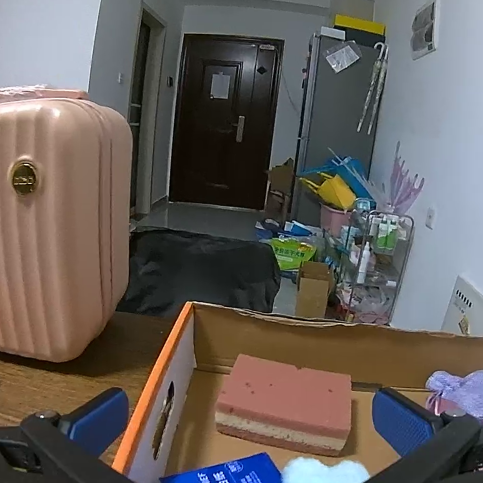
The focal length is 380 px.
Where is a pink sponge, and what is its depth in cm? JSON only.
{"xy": [277, 404], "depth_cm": 27.7}
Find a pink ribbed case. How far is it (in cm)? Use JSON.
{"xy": [29, 275], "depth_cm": 27.6}
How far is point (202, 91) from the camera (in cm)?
406.5
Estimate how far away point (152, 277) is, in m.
1.149
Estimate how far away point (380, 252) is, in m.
1.773
